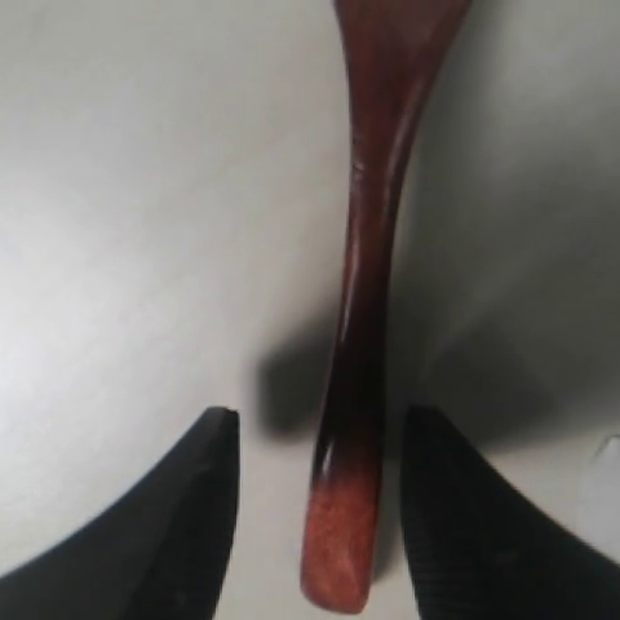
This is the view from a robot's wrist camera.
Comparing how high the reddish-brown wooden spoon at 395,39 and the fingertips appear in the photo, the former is higher.
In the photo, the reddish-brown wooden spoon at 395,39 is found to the right of the gripper.
